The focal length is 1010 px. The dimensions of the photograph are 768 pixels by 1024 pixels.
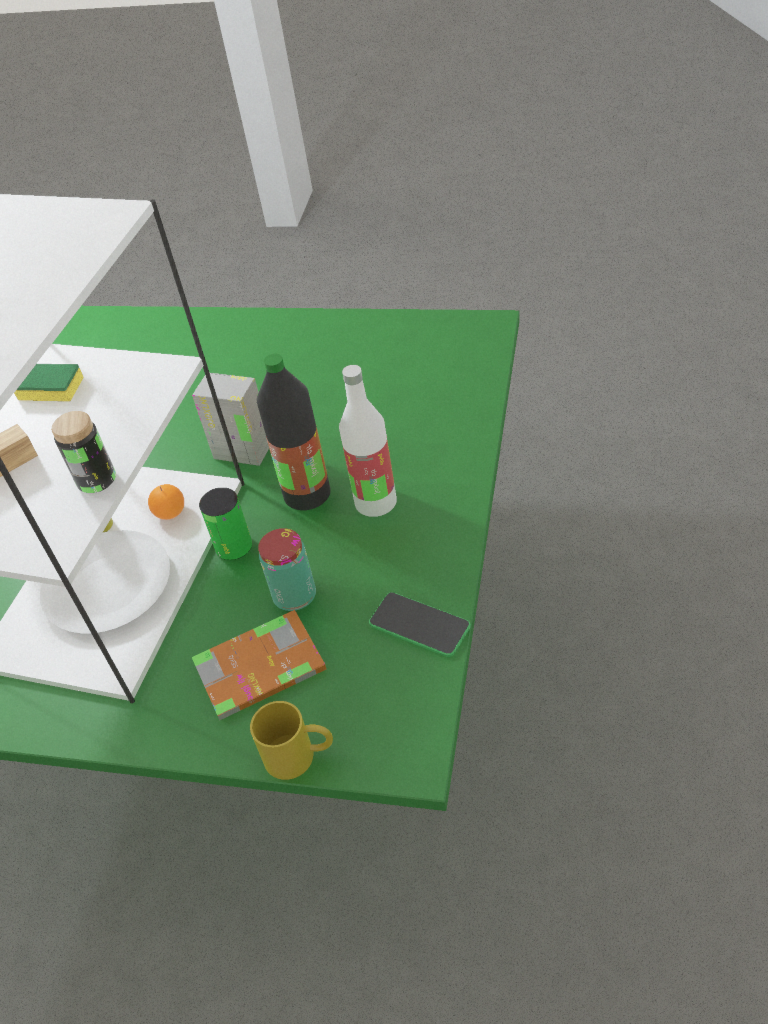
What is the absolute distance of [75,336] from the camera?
89.73 inches

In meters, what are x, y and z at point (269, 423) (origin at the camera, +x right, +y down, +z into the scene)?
(-0.190, -0.147, 1.679)

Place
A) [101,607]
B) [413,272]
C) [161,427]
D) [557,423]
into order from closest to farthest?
1. [161,427]
2. [101,607]
3. [557,423]
4. [413,272]

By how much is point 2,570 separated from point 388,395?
2.868 ft

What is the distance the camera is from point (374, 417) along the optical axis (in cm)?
165.5

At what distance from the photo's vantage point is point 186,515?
183.1 centimetres

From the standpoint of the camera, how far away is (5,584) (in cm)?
178.8

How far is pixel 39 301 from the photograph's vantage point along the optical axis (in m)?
1.316

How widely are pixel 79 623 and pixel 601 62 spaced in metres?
3.708

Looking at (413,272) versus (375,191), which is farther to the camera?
(375,191)

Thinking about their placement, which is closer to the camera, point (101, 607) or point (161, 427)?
point (161, 427)

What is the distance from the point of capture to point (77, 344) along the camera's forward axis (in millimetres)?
2257

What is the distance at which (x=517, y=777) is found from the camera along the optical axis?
84.23 inches

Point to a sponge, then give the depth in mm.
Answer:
(50, 383), 1623 mm

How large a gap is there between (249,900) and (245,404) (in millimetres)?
995

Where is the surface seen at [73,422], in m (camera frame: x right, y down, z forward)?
(-0.433, -0.125, 1.411)

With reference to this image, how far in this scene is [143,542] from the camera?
177.7cm

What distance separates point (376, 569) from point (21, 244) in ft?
2.441
